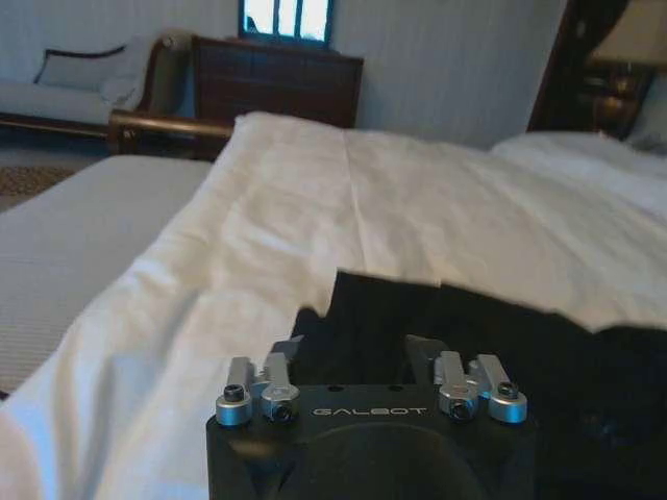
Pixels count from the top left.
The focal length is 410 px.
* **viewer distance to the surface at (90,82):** 3.02 m
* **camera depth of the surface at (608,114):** 2.25 m
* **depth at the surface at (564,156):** 1.35 m
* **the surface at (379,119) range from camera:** 3.44 m
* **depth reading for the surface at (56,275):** 0.73 m
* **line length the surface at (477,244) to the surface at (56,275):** 0.74 m
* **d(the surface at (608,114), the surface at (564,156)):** 1.26 m
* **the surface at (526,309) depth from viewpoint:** 0.43 m
